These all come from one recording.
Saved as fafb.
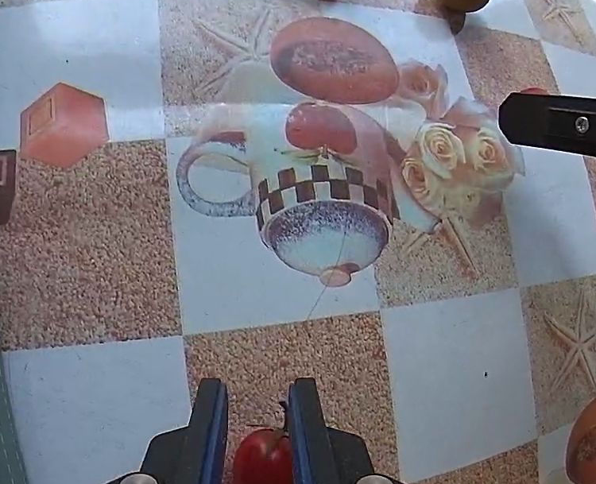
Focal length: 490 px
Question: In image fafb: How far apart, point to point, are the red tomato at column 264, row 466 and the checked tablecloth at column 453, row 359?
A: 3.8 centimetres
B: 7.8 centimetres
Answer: B

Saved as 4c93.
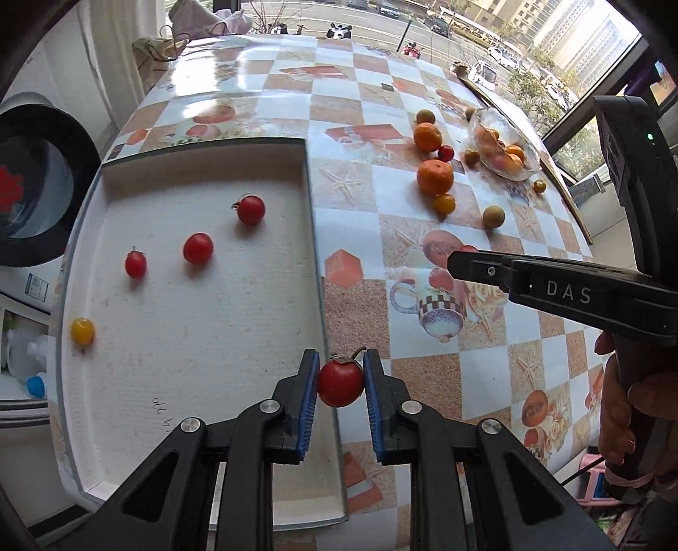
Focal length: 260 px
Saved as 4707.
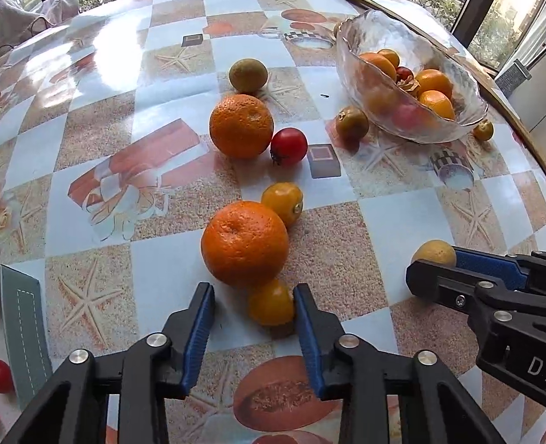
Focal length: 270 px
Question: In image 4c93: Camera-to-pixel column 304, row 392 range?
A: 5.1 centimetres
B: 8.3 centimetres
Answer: B

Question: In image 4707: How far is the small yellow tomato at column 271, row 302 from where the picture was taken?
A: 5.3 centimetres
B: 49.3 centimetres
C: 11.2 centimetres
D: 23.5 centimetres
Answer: C

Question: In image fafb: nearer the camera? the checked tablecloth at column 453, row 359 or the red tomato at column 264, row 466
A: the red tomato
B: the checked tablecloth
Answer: A

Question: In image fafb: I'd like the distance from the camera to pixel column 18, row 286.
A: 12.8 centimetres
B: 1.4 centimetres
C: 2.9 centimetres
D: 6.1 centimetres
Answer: A

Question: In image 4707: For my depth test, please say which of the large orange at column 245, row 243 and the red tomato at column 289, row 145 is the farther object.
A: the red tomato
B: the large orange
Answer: A

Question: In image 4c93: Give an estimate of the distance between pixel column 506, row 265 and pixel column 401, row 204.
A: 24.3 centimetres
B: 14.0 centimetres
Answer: B

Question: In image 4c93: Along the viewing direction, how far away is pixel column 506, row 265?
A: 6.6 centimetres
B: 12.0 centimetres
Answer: B

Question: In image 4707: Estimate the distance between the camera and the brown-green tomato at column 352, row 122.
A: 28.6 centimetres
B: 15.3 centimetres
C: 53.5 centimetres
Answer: B

